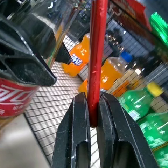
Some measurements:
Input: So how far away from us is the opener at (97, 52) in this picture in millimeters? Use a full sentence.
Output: Looking through the camera, the opener at (97, 52) is about 76 millimetres away.
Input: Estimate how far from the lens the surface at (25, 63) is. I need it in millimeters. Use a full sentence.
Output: From where the picture was taken, the surface at (25, 63) is about 72 millimetres away.
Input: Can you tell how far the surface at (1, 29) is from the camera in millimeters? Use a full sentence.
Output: The distance from the camera to the surface at (1, 29) is 60 millimetres.
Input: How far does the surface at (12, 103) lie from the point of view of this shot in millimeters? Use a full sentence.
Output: The estimated depth of the surface at (12, 103) from the camera is 100 millimetres.
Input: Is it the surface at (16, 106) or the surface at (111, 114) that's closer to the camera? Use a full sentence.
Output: Of the surface at (16, 106) and the surface at (111, 114), the shallower in depth is the surface at (111, 114).
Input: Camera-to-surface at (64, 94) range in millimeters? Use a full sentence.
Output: The range from the camera to the surface at (64, 94) is 329 millimetres.
